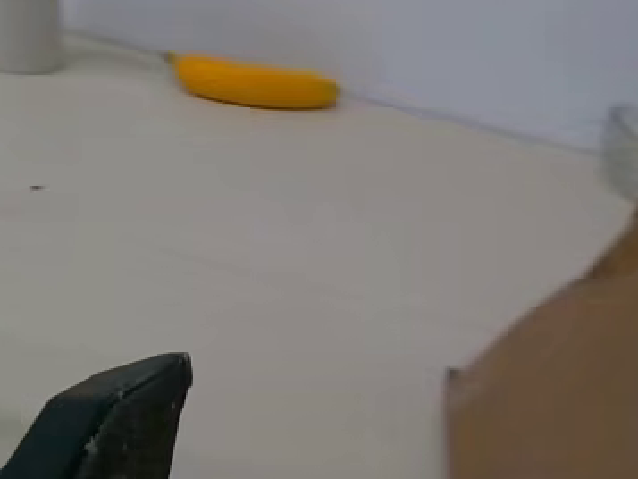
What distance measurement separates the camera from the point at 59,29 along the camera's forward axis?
2.216 ft

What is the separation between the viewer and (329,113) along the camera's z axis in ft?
2.353

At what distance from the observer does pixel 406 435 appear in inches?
12.39

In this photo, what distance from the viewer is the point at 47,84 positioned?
654 millimetres

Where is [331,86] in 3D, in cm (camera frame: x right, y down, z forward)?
(1.4, -15.2, 72.4)

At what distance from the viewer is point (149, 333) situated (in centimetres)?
35.7

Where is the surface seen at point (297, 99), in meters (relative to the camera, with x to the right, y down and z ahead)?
(-0.020, -0.135, 0.702)

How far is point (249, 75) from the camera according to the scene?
68.8cm

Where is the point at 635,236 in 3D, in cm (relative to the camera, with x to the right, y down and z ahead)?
(12.0, -0.1, 26.1)

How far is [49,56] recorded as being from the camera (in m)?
0.673

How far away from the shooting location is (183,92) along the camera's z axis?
0.696 meters

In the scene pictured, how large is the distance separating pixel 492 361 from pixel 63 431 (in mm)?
275

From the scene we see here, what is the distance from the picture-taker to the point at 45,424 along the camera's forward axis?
7.5 cm
